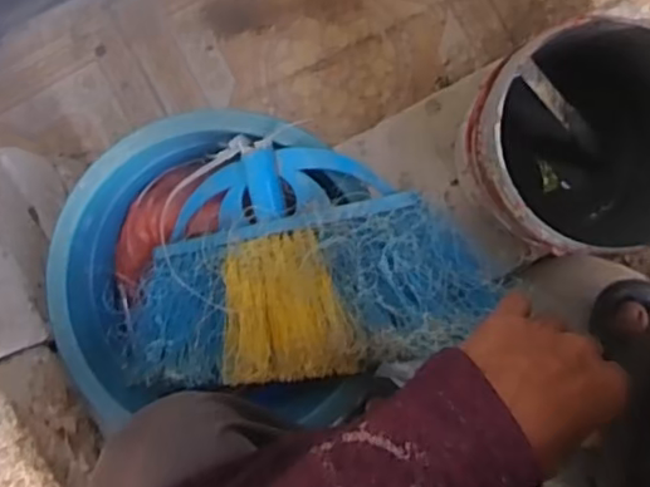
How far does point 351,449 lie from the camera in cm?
31.5

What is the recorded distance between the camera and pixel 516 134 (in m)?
0.79

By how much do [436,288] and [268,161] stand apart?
6.20 inches

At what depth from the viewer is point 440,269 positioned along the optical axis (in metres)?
0.45

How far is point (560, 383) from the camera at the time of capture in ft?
1.08

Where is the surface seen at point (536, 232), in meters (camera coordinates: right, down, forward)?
(0.164, -0.009, 0.553)

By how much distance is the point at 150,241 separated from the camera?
23.14 inches

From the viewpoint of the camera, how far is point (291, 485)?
32.2 cm

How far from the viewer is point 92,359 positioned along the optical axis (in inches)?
21.03

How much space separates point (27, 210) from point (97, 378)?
0.20 meters

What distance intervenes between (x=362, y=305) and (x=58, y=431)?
23.4 cm

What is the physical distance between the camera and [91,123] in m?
0.86

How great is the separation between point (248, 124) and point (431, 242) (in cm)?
16.1

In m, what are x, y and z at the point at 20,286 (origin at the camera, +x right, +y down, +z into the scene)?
(-0.234, 0.033, 0.540)

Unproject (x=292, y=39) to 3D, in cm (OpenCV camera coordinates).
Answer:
(-3.9, -24.6, 84.2)

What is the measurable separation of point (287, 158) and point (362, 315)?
12.9cm

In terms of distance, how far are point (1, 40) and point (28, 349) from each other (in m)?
0.50

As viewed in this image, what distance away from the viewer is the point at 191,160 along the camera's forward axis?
22.33 inches

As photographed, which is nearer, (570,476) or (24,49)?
(570,476)

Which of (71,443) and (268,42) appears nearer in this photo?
(71,443)

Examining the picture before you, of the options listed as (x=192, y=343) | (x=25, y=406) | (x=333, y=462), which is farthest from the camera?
(x=192, y=343)

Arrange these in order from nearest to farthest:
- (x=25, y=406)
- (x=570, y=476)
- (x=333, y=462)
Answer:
(x=333, y=462)
(x=25, y=406)
(x=570, y=476)

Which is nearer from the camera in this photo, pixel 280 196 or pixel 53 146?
pixel 280 196
